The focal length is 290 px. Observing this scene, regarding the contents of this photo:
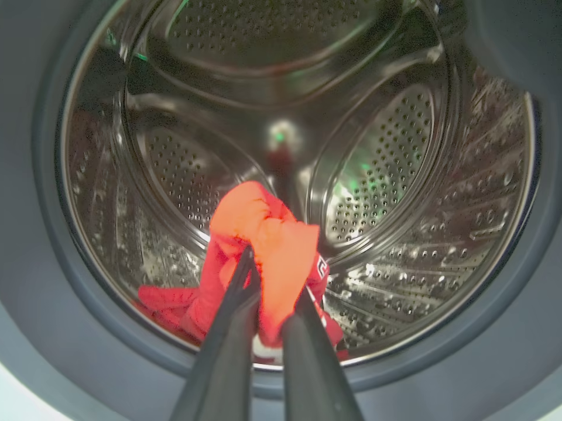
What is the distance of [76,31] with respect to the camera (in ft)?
0.52

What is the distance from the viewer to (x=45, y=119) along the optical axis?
0.569 feet

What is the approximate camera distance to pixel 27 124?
0.525 feet

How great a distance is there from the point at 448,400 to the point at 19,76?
304 mm

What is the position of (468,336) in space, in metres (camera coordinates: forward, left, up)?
(0.180, -0.120, -0.080)

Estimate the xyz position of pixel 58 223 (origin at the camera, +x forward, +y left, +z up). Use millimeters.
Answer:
(200, 165, -9)

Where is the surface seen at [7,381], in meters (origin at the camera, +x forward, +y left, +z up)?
(0.153, 0.167, -0.104)

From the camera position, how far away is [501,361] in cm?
15.9

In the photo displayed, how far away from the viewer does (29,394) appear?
0.523 ft

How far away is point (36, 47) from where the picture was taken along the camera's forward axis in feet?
0.45

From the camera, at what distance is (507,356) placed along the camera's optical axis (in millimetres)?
157

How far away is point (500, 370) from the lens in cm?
15.7

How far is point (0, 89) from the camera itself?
125 mm
